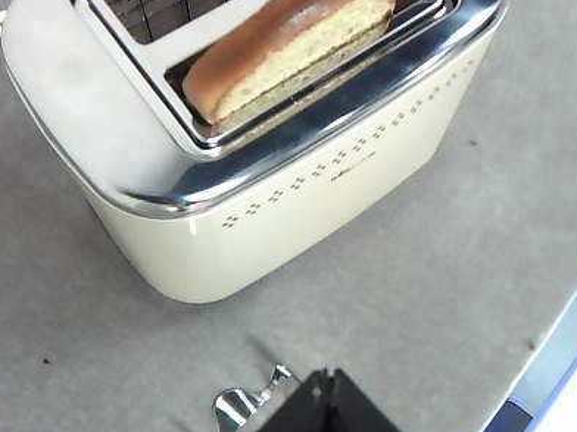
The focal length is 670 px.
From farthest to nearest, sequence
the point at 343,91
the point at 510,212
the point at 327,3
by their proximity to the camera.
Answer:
the point at 510,212 → the point at 343,91 → the point at 327,3

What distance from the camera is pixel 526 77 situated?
548 mm

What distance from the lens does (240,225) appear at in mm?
348

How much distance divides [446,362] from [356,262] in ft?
0.313

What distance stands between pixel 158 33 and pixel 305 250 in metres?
0.183

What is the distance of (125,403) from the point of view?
442 mm

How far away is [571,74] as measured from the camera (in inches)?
21.68

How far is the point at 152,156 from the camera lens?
0.305m

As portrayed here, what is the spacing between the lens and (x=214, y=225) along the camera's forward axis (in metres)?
0.327

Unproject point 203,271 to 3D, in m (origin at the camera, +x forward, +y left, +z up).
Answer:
(0.390, 0.049, -0.032)

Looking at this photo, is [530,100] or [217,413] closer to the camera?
[217,413]

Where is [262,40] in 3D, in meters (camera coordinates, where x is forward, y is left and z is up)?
(0.296, 0.011, 0.076)

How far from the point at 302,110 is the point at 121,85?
0.084 m

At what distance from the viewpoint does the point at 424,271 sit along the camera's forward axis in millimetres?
483

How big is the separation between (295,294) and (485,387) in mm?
147

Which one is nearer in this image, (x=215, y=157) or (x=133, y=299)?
(x=215, y=157)

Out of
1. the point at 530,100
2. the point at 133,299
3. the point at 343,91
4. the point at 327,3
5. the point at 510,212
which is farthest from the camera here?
the point at 530,100

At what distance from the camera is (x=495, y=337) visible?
0.465m

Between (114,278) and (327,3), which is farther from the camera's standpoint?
(114,278)

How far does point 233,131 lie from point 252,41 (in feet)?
0.133

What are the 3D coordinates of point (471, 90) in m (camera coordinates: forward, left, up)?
(0.542, -0.149, 0.102)

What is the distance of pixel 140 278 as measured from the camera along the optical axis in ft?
1.556

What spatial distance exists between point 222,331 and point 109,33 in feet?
0.710
